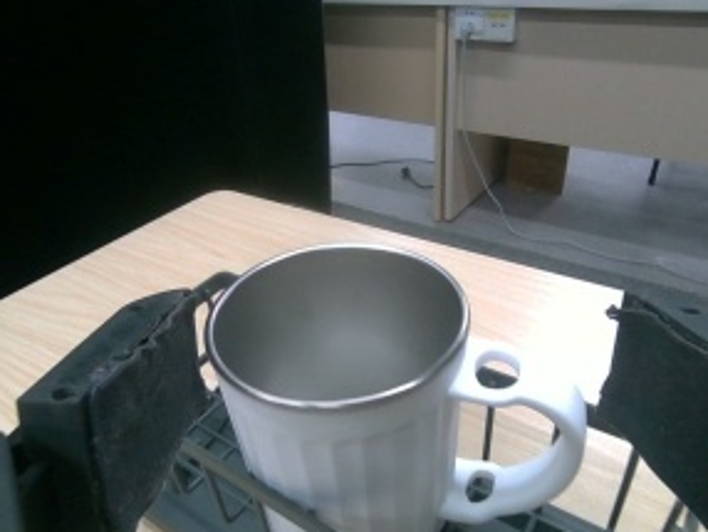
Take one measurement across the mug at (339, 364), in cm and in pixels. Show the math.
Physical size ~ 12.9 cm
Opposite edges: (241, 277), (508, 513)
Size in pixels = sqrt((508 - 241)**2 + (513 - 277)**2) = 356 px
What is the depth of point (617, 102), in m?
1.437
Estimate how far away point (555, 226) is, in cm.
184.0
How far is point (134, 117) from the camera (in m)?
1.089
